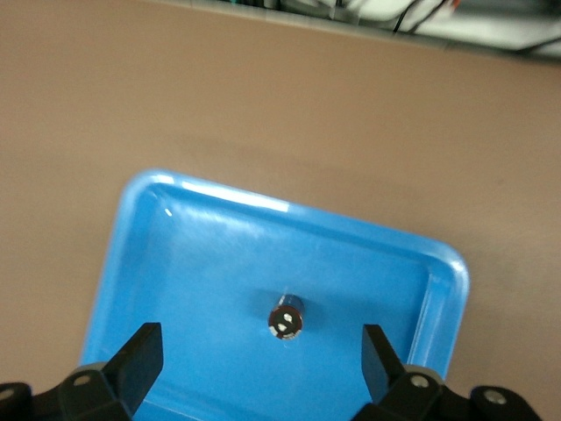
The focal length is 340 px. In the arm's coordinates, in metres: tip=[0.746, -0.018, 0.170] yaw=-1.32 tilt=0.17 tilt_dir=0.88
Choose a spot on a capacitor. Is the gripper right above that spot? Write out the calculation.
Capacitor: at (286, 317)
Going straight down, the gripper lands at: (291, 286)
Offset right in the image: about -0.001 m
Offset up in the image: about -0.016 m
Image right, in the arm's axes = (cos(yaw), sin(yaw)) = (cos(-1.32), sin(-1.32)) = (0.248, -0.969)
Image up, in the arm's axes = (-sin(yaw), cos(yaw)) = (0.969, 0.248)
Move = offset right * image right + offset up * image up = -0.001 * (0.248, -0.969) + (-0.016) * (0.969, 0.248) = (-0.016, -0.003) m
Target = tip + move = (0.746, -0.018) + (-0.016, -0.003) = (0.730, -0.021) m
Distance to move = sqrt((-0.016)^2 + (-0.003)^2) = 0.016 m
Lined up (within 0.02 m)? 0.016 < 0.02, so yes
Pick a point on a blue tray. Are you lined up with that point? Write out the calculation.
Blue tray: at (131, 254)
Going straight down, the gripper lands at: (291, 286)
Offset right in the image: about -0.159 m
Offset up in the image: about 0.035 m
Image right, in the arm's axes = (cos(yaw), sin(yaw)) = (cos(-1.32), sin(-1.32)) = (0.248, -0.969)
Image up, in the arm's axes = (-sin(yaw), cos(yaw)) = (0.969, 0.248)
Move = offset right * image right + offset up * image up = -0.159 * (0.248, -0.969) + 0.035 * (0.969, 0.248) = (-0.006, 0.163) m
Target = tip + move = (0.746, -0.018) + (-0.006, 0.163) = (0.740, 0.145) m
Distance to move = sqrt((-0.006)^2 + 0.163^2) = 0.163 m
Lined up (within 0.02 m)? 0.163 >= 0.02, so no
